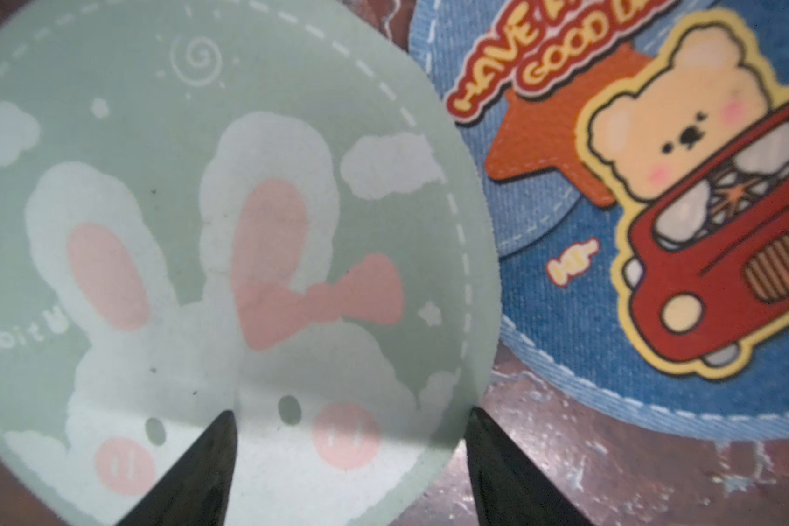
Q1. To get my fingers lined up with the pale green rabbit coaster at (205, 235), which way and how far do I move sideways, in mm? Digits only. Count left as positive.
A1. 42

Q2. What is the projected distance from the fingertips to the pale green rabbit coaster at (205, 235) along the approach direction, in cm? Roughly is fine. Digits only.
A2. 2

